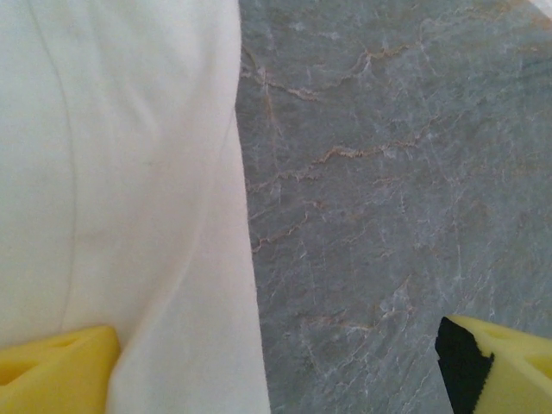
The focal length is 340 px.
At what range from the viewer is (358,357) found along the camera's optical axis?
0.166 metres

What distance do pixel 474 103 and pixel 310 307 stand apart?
0.197 metres

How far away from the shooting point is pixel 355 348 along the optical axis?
0.540ft

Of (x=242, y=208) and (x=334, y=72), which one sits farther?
(x=334, y=72)

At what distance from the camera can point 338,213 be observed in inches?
6.22

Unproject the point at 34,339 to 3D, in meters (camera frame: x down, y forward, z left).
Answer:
(0.035, 0.090, 0.063)

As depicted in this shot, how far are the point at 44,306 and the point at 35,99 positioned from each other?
0.056 meters

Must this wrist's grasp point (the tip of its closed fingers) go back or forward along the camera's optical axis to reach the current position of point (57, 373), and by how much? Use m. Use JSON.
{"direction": "back", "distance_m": 0.024}

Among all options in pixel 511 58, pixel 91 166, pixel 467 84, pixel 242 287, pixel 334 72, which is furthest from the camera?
pixel 511 58

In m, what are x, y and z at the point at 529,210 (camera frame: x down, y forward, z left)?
(0.003, 0.299, -0.229)

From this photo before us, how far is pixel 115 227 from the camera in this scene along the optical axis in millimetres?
102

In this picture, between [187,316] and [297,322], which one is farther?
[297,322]

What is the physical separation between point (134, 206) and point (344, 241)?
3.77 inches

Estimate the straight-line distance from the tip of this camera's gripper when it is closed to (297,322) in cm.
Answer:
5.2

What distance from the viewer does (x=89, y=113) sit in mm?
98

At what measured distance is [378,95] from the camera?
0.175 meters

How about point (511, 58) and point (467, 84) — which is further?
point (511, 58)

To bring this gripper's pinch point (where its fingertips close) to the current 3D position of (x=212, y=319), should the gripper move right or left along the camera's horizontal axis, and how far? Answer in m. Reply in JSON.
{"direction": "left", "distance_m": 0.022}

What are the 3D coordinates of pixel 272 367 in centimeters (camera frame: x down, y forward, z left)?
(6.4, 13.6, 0.0)

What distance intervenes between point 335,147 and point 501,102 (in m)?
0.195

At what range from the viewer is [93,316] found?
0.322ft

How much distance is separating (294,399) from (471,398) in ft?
0.269

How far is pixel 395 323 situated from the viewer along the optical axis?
0.602 feet

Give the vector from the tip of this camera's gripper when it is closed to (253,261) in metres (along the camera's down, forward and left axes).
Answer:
(-0.014, 0.037, 0.008)

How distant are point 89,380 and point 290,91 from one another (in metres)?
0.120

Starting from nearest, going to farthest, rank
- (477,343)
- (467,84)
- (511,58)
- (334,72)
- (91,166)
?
(477,343) < (91,166) < (334,72) < (467,84) < (511,58)

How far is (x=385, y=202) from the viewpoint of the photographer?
17.8 centimetres
